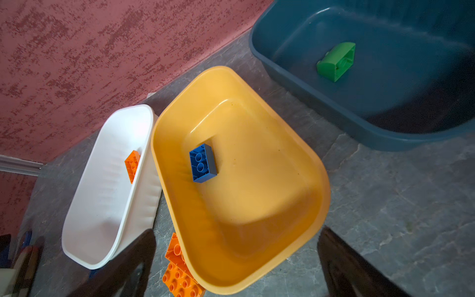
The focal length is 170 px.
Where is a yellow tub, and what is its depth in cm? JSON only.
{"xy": [245, 218], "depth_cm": 22.0}
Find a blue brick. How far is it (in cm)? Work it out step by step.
Location: (201, 158)
Endpoints: (199, 146), (206, 180)
Span in the image = √((206 - 199)² + (180 - 146)²) = 35 px
True span ≈ 5.3 cm
Depth = focal length × true span / span in the image = 170 × 5.3 / 35 = 25.7 cm
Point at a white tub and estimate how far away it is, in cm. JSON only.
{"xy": [112, 208], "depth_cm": 34.5}
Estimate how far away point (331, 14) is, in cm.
25.8
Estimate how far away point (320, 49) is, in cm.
25.0
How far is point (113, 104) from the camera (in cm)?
47.3
